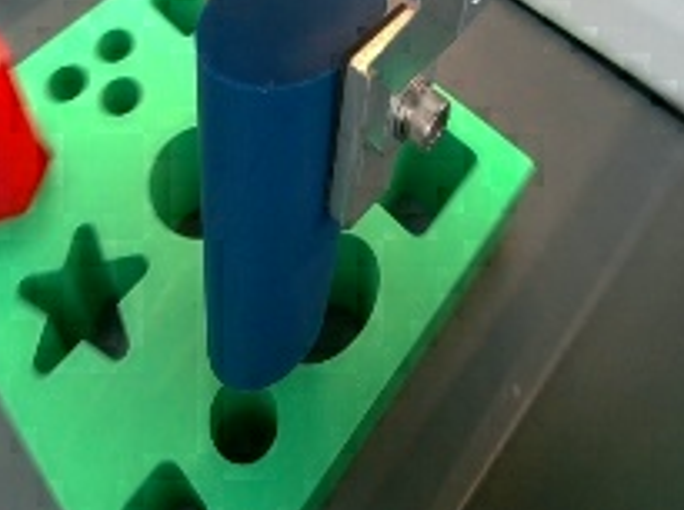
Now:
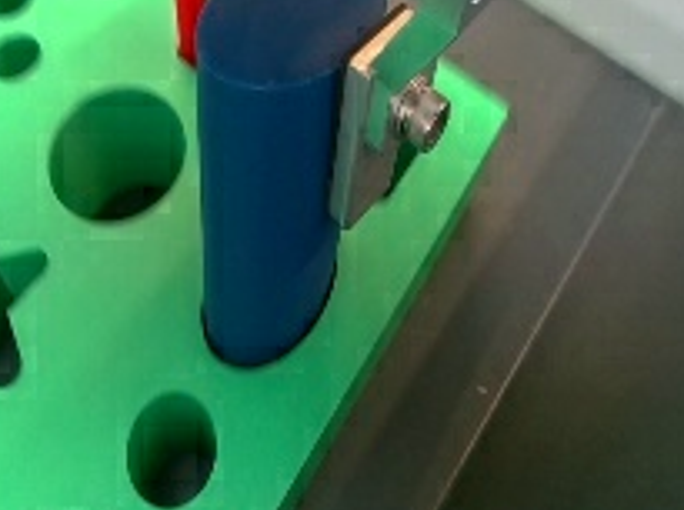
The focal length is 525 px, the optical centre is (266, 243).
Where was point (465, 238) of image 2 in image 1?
[495, 268]
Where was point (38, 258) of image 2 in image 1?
[141, 262]
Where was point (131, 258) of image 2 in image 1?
hidden
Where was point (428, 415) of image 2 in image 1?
[454, 418]
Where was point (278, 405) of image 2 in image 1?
[327, 393]
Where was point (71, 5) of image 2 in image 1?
[166, 53]
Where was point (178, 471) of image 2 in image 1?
[242, 443]
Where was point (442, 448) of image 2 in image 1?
[464, 447]
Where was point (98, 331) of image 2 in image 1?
[187, 324]
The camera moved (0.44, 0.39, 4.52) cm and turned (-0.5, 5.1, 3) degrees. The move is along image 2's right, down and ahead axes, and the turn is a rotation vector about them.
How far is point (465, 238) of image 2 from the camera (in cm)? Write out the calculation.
Same point in image 1: (495, 268)
Lens distortion: small
With the camera's turn undone = (495, 268) rotated by (0.5, -5.1, -3) degrees = (442, 252)
Shift in x = 442 - 465 = -23 px
Pixels from centre = 442 - 266 = 176 px
Depth = (focal length * move right - pixels from centre * move ahead) / shift = (525 * 0.44 - 176 * 4.52) / (-23) = (231 - 795.52) / (-23) = -564.52 / (-23) = 24.5 cm
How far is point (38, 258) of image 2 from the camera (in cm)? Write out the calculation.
Same point in image 1: (141, 262)
Lens distortion: small
With the camera's turn undone = (141, 262) rotated by (0.5, -5.1, -3) degrees = (92, 266)
Shift in x = 92 - 38 = 54 px
Pixels from centre = 92 - 266 = -174 px
Depth = (focal length * move right - pixels from centre * move ahead) / shift = (525 * 0.44 - (-174) * 4.52) / 54 = (231 - (-786.48)) / 54 = 1017.48 / 54 = 18.8 cm
